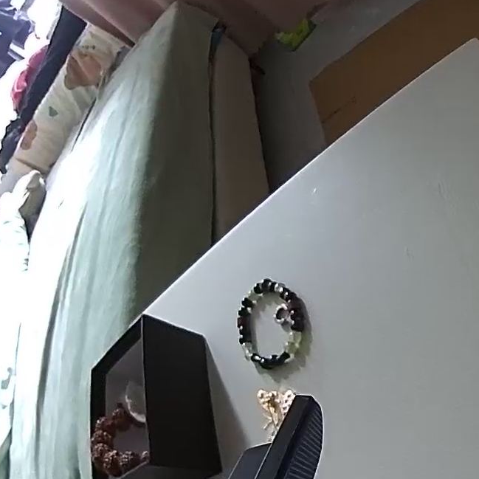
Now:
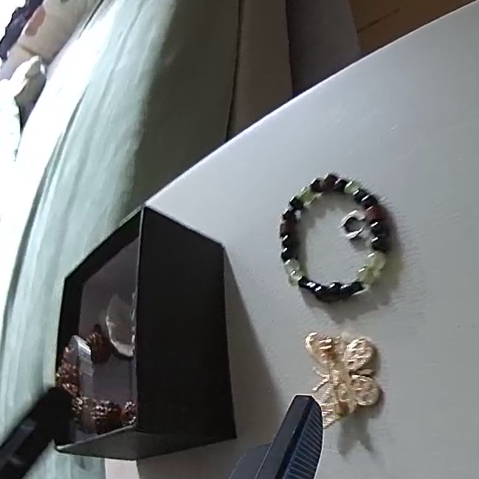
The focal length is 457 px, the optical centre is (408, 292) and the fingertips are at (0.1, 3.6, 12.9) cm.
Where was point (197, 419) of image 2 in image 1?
[195, 459]
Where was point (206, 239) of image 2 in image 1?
[191, 333]
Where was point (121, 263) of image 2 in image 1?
[131, 357]
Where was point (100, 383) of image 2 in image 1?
[124, 444]
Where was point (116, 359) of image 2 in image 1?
[135, 426]
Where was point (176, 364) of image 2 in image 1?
[175, 423]
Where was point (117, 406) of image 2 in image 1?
[137, 454]
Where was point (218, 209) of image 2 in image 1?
[198, 310]
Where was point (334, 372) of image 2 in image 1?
[275, 415]
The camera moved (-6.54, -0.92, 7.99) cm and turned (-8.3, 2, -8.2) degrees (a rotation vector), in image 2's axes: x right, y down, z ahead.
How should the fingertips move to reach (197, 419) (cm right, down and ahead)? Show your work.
Same point in image 1: (195, 459)
Lens distortion: too large to triangulate
Depth ≈ 18.6 cm
Right of the camera ≈ -9.6 cm
Down from the camera ≈ 5.8 cm
Offset = (right, down, depth) − fingertips = (-9.6, 5.8, 18.6) − (0.1, 3.6, 12.9) = (-9.7, 2.2, 5.7) cm
Between the fingers? no
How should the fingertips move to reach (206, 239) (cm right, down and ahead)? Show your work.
Same point in image 1: (191, 333)
Lens distortion: too large to triangulate
Depth ≈ 23.6 cm
Right of the camera ≈ -11.3 cm
Down from the camera ≈ -2.9 cm
Offset = (right, down, depth) − fingertips = (-11.3, -2.9, 23.6) − (0.1, 3.6, 12.9) = (-11.4, -6.5, 10.7) cm
Between the fingers? no
